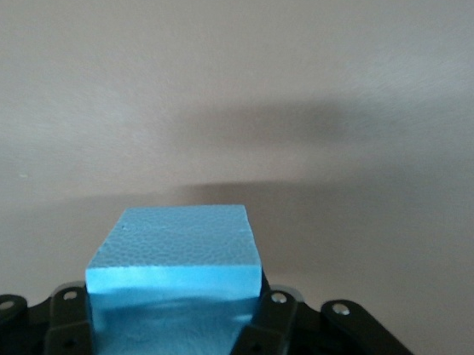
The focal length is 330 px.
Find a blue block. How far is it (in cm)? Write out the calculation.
Position in the image: (173, 277)
Endpoints: (86, 280), (260, 280)
Apparent size = 260 - 86 = 174 px
Actual size ≈ 6.2 cm
Distance from the camera = focal length * actual size / apparent size = 330 * 6.2 / 174 = 11.8 cm
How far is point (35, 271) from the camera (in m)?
0.240
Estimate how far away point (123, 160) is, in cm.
23.2
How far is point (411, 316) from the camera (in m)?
0.237
